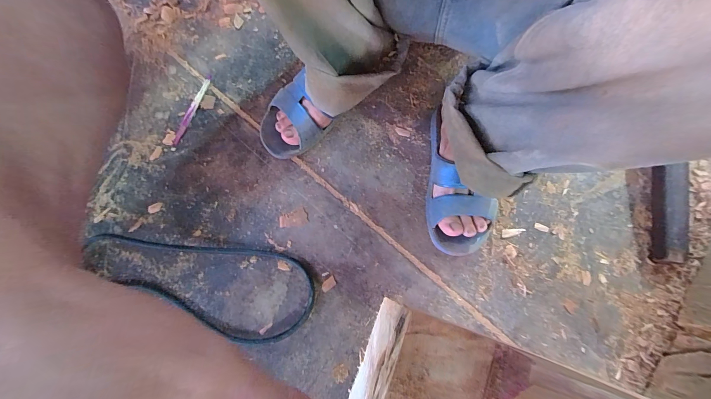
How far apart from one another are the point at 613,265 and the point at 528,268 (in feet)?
0.436

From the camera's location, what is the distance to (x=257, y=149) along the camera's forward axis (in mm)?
492

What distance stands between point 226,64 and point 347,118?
235 mm

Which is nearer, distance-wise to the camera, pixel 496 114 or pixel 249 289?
pixel 496 114

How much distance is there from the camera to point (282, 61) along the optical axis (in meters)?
0.536

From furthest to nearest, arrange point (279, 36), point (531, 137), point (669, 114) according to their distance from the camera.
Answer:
point (279, 36)
point (531, 137)
point (669, 114)

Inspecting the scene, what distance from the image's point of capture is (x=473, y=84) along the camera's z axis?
383 mm

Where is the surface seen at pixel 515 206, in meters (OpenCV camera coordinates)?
(0.252, 0.011, 0.481)

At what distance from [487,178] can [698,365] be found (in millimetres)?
347

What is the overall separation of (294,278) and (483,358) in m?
0.302

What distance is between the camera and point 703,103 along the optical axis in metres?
0.155

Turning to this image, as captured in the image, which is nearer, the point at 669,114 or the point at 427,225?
the point at 669,114

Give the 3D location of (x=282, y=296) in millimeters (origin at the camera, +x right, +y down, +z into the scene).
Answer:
(-103, 139, 433)

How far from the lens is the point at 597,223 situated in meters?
0.484

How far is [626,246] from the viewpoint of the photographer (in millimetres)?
472

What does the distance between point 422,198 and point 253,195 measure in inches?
10.35

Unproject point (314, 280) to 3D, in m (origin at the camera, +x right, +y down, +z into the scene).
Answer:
(-0.060, 0.116, 0.440)

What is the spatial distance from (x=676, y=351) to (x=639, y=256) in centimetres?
13.2

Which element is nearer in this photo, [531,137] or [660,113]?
[660,113]

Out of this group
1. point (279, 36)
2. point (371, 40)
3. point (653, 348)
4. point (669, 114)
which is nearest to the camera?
point (669, 114)

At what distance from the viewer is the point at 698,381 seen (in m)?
0.359

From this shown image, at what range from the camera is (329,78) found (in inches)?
14.33

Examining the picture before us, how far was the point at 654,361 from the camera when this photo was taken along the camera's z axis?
41.7 centimetres
